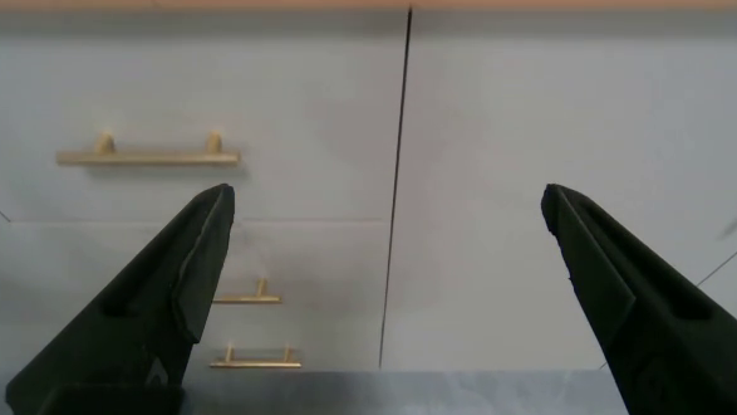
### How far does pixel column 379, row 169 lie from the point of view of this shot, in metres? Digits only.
0.375

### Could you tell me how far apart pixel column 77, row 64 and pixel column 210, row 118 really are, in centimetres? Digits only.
9.2

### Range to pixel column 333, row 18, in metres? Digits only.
0.258

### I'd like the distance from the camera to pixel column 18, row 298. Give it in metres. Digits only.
0.558

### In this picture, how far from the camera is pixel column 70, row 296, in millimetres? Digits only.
553

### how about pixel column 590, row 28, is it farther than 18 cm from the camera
Yes.

